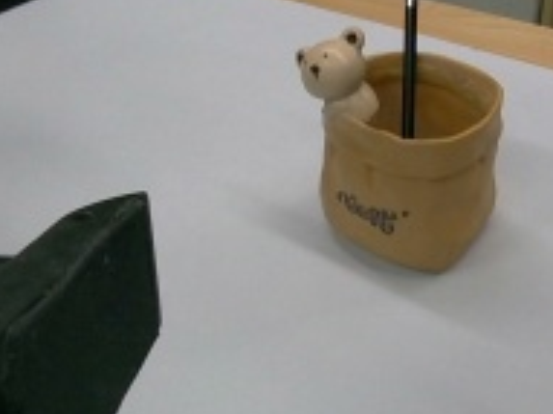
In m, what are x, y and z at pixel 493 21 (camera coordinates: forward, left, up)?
(0.502, -0.182, 0.155)

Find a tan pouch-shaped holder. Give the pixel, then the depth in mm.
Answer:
(412, 178), 250 mm

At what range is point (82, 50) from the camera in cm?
51.6

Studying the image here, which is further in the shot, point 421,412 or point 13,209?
point 13,209

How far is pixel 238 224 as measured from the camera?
334 mm

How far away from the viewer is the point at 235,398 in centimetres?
25.7

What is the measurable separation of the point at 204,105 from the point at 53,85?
12.4 centimetres

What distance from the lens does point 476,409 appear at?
23.3 centimetres

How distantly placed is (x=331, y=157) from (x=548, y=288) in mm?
113

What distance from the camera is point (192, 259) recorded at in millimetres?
320

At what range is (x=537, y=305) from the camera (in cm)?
26.3

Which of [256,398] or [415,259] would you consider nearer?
[256,398]

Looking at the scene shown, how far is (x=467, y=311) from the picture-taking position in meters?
0.268

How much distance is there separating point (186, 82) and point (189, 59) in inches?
1.41

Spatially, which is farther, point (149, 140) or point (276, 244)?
point (149, 140)

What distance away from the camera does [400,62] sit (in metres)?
0.291

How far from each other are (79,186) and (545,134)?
0.273 metres

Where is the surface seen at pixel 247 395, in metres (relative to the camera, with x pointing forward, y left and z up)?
(0.257, 0.010, -0.075)

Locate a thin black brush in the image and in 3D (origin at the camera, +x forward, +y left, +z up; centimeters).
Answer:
(409, 33), at (28.3, -6.2, 8.1)
